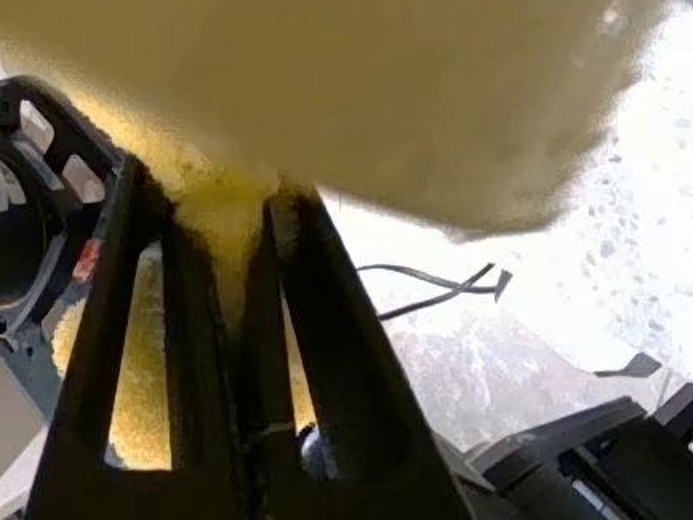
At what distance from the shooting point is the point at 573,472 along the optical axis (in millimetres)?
633

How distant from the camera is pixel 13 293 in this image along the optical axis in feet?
1.749

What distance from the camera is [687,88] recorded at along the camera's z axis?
242 millimetres

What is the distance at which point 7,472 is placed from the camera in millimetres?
1646

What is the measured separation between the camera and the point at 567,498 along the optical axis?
1.863ft
